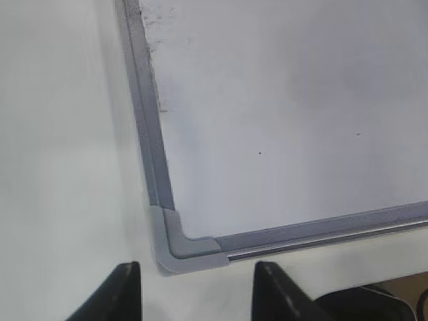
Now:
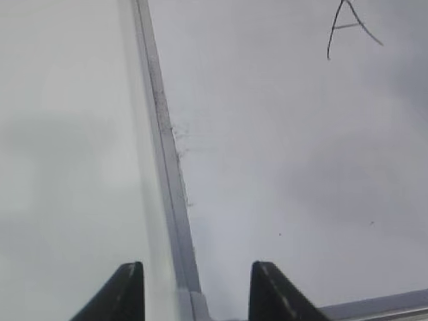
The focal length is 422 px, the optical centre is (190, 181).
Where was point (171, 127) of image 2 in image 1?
[140, 11]
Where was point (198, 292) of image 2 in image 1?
[171, 209]
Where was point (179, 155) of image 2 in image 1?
[150, 49]
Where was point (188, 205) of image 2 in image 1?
[161, 111]
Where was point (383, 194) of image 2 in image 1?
[372, 102]
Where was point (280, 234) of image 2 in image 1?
[260, 147]
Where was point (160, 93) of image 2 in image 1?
out of view
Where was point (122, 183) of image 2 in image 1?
[84, 82]
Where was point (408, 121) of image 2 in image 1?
[411, 14]
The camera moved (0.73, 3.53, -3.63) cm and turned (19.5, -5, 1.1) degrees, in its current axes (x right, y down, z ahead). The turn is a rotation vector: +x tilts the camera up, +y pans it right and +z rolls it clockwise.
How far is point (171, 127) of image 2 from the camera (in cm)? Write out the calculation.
Same point in image 1: (140, 11)
Lens distortion: small
Corrected for the turn = (140, 11) rotated by (-19.5, 5, -1.1) degrees = (178, 164)
Parallax in y = 164 - 127 = 37 px
Pixels from centre = 164 - 181 = -17 px
Depth = (focal length * move down - pixels from centre * move ahead) / parallax = (422 * 3.53 - (-17) * (-3.63)) / 37 = (1489.66 - 61.71) / 37 = 1427.95 / 37 = 38.6 cm
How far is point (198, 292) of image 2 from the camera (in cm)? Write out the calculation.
Same point in image 1: (171, 209)
Lens distortion: small
Corrected for the turn = (171, 209) rotated by (-19.5, 5, -1.1) degrees = (210, 363)
Parallax in y = 363 - 292 = 71 px
Pixels from centre = 363 - 181 = 182 px
Depth = (focal length * move down - pixels from centre * move ahead) / parallax = (422 * 3.53 - 182 * (-3.63)) / 71 = (1489.66 - (-660.66)) / 71 = 2150.32 / 71 = 30.3 cm
